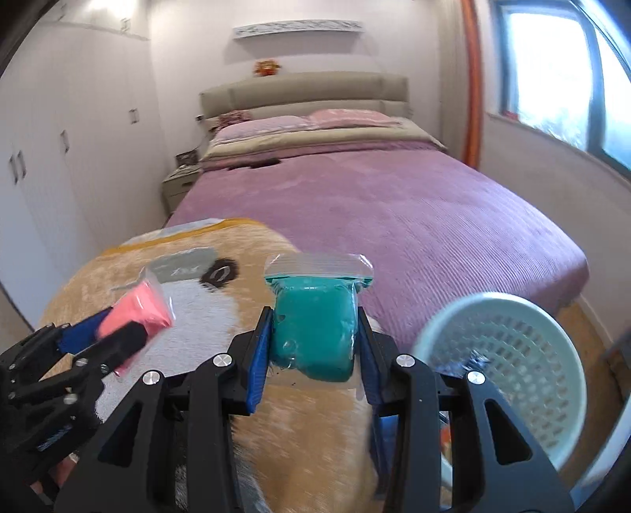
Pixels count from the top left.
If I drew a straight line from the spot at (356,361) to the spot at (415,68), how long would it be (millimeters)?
2821 mm

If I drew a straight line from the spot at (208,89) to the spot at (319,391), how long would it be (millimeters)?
2368 mm

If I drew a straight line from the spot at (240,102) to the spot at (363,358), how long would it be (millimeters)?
2222 mm

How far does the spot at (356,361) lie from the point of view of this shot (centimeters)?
9.8 cm

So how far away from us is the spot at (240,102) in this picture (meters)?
1.715 m

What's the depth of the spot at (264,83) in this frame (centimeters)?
167.4 cm

